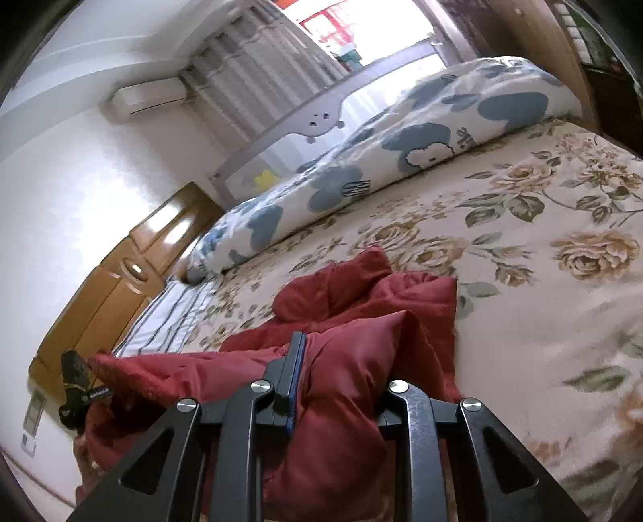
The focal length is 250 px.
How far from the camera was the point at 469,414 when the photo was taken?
0.063 meters

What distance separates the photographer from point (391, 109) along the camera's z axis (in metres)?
0.818

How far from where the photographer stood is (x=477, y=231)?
0.398 metres

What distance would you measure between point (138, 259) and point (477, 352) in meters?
1.561

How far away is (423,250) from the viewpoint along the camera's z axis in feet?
1.506

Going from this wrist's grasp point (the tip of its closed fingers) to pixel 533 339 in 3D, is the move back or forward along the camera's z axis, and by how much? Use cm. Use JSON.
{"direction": "forward", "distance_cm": 8.2}

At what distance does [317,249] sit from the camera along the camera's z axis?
0.753m

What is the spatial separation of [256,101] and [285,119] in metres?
0.842

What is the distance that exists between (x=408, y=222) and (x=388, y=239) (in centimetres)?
6.5

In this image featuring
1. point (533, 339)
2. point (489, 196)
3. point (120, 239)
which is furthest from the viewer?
point (120, 239)

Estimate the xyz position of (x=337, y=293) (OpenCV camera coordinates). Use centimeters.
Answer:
(1.9, 3.5, 44.8)

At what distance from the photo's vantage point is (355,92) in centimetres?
115.7

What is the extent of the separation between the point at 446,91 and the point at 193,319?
1387 millimetres

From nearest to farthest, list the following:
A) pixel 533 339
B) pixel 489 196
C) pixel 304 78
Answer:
pixel 533 339 → pixel 489 196 → pixel 304 78

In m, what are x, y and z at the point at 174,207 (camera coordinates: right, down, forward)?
(-1.075, -0.470, 1.461)

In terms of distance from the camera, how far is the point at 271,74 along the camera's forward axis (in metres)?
1.584

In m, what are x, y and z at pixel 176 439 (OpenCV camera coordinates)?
(-0.045, 0.049, 0.051)

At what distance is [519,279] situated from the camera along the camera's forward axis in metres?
0.278

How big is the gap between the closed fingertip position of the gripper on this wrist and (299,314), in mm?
362

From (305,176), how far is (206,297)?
0.701 m

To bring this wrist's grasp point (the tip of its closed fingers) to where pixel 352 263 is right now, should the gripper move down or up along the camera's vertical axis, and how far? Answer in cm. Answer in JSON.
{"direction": "up", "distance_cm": 5.6}

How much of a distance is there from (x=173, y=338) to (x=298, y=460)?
1.062 metres

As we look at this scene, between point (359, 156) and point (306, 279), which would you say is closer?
point (306, 279)

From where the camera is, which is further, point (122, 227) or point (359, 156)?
point (122, 227)

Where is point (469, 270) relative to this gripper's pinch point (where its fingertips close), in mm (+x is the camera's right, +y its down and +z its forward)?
(232, -43, 226)

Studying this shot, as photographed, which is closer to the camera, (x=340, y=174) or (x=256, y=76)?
(x=340, y=174)

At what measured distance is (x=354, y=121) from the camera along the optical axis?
127.7cm
